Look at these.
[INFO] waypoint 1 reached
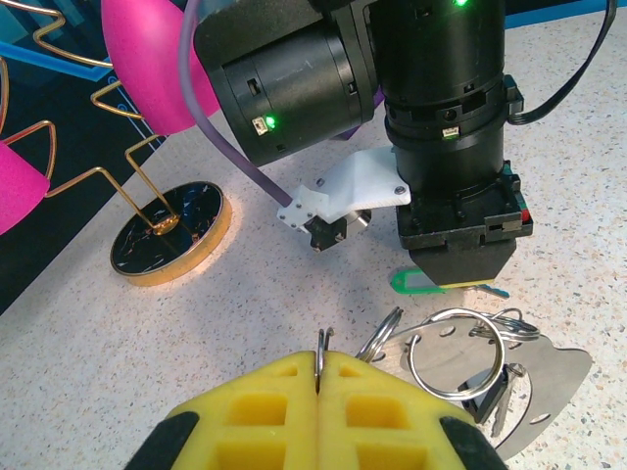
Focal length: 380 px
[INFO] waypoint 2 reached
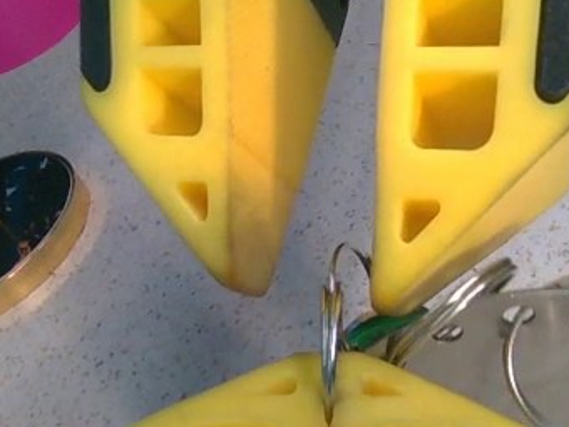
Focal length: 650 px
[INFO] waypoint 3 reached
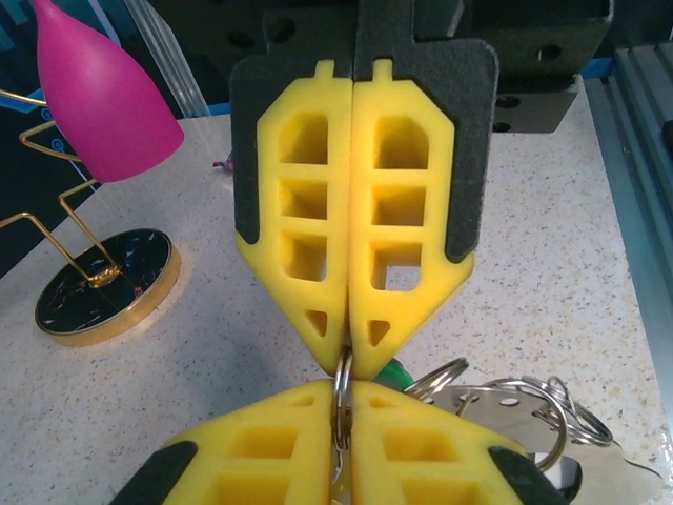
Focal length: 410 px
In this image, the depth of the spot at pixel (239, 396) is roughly 12.4 inches.
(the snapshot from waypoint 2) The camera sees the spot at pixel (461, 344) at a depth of 4.4 inches.
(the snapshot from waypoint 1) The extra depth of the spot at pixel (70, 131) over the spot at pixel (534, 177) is 9.2 inches.
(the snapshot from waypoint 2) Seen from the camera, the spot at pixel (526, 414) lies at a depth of 4.2 inches.
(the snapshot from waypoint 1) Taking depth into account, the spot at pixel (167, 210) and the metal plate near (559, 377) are 17.4 inches apart.
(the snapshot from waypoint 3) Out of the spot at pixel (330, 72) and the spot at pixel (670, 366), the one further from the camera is the spot at pixel (670, 366).
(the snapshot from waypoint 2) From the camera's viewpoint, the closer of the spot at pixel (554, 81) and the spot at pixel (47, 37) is the spot at pixel (554, 81).
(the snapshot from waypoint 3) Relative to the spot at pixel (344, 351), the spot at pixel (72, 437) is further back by 9.4 inches.
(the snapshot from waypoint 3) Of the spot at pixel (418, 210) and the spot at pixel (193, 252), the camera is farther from the spot at pixel (193, 252).
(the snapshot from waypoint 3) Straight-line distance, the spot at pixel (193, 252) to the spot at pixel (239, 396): 8.1 inches.
